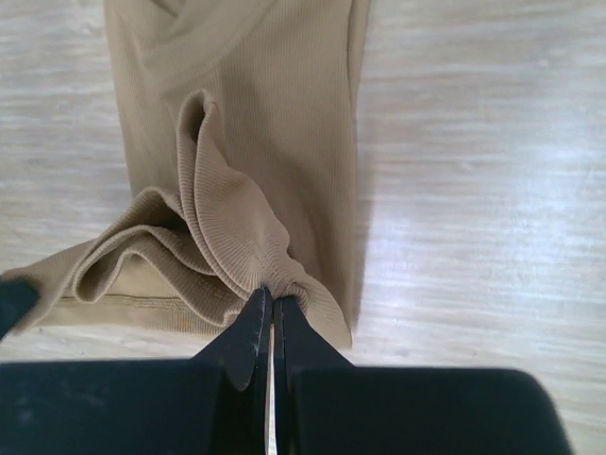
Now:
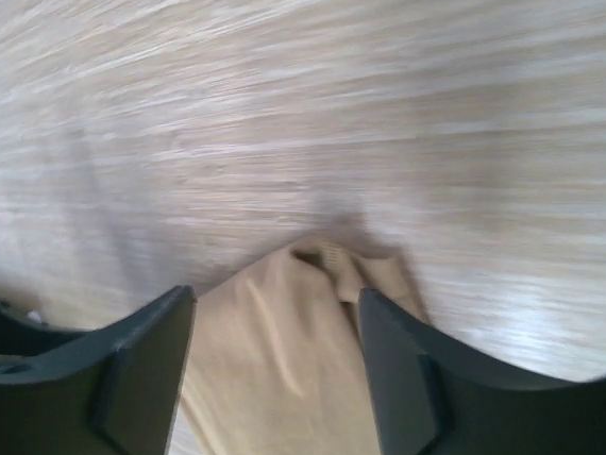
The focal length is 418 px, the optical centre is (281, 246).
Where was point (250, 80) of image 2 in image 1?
out of view
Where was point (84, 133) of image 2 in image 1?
out of view
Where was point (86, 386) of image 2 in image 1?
on the gripper
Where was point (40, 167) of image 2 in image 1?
out of view
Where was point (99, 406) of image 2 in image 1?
on the gripper
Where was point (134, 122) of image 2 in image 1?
out of view
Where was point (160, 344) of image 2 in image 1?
on the gripper
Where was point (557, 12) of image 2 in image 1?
out of view
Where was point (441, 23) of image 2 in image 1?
out of view
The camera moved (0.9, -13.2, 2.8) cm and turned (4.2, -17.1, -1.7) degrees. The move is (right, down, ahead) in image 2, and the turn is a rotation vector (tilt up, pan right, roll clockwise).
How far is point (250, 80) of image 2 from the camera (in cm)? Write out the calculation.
In image 1: out of view, so can't triangulate
Depth ≈ 21.2 cm
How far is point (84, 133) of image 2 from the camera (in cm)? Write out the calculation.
In image 1: out of view, so can't triangulate
Depth ≈ 30.8 cm
